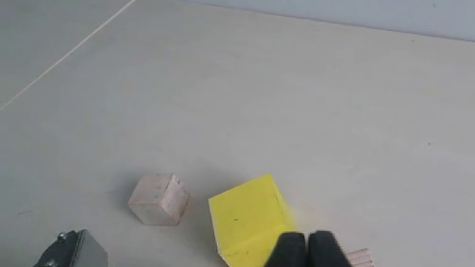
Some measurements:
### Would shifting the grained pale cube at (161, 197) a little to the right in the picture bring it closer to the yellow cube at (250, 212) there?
yes

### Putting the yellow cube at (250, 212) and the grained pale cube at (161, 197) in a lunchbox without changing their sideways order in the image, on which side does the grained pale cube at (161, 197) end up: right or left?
left

